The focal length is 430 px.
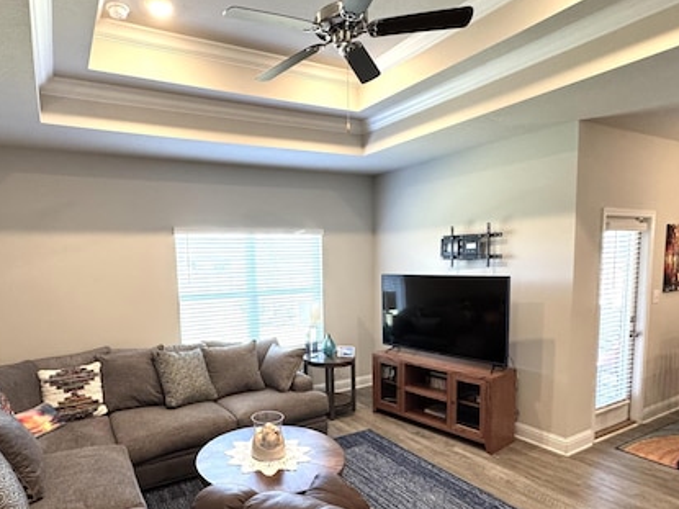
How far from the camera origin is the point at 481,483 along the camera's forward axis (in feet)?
10.0

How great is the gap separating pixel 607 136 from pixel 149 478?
4264 millimetres

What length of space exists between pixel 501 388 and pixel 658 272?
1.95 meters

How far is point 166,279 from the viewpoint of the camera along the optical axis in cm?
393

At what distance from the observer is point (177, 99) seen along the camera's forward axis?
3.24m

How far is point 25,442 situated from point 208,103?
2.62 meters

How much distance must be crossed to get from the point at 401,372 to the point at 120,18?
11.7 feet

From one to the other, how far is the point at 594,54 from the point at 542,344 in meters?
2.10

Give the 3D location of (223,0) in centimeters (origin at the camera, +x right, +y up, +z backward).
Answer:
(-70, 145, -262)

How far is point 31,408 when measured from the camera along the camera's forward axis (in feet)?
8.78

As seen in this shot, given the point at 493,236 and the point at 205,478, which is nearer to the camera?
the point at 205,478

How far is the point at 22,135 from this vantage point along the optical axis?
2.98 metres

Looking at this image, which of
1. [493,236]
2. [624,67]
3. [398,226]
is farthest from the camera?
[398,226]

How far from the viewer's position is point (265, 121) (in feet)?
12.2

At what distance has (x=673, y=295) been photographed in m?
4.65

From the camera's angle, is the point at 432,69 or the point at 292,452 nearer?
the point at 292,452

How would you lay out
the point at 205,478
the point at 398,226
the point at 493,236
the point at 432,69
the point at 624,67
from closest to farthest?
1. the point at 205,478
2. the point at 624,67
3. the point at 432,69
4. the point at 493,236
5. the point at 398,226

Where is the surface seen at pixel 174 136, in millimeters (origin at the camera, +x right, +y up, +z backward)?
(-1280, 887, -3277)

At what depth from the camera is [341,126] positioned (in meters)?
4.17

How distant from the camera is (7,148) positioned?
3.23 m

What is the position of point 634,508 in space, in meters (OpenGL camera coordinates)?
(1.81, -1.60, -2.83)

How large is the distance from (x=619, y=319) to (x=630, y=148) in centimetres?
145

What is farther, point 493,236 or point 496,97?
point 493,236
